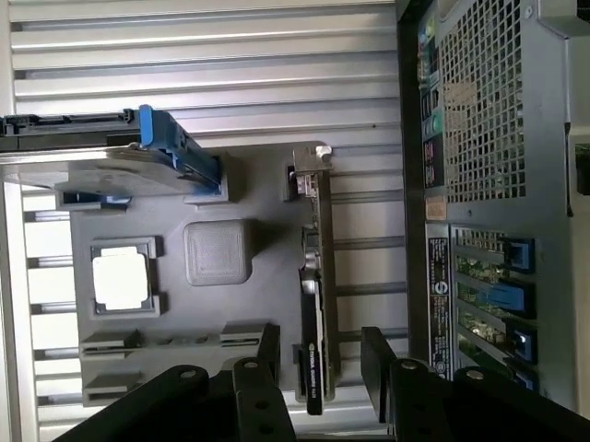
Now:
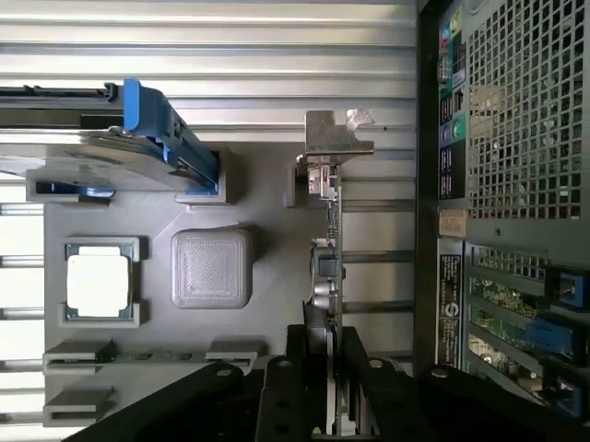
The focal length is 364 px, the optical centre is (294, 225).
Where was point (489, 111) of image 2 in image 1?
[463, 106]
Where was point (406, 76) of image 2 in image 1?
[391, 77]
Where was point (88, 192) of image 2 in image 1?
[108, 200]
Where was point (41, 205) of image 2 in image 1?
[68, 213]
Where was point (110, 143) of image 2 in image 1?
[129, 155]
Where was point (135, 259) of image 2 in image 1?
[152, 256]
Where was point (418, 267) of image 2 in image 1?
[408, 250]
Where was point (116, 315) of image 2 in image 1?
[139, 306]
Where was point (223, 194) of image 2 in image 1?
[226, 194]
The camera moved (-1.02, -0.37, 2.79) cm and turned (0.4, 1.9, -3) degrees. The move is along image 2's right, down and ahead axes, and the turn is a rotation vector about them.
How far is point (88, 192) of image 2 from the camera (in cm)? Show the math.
In image 1: (108, 200)
Lens distortion: small
With the camera's turn undone = (108, 200) rotated by (-0.4, -1.9, 3) degrees = (94, 192)
Shift in x = 94 - 88 = 6 px, too small to triangulate
Depth ≈ 26.2 cm
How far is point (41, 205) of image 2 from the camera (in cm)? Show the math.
In image 1: (68, 213)
Lens distortion: small
With the camera's turn undone = (68, 213) rotated by (-0.4, -1.9, 3) degrees = (52, 203)
Shift in x = 52 - 41 = 11 px
Pixels from centre = 52 - 294 = -242 px
Depth = (focal length × move right - pixels from centre × move ahead) / shift = (364 × (-1.02) - (-242) × 2.79) / 11 = (-371.28 - (-675.18)) / 11 = 303.9 / 11 = 27.6 cm
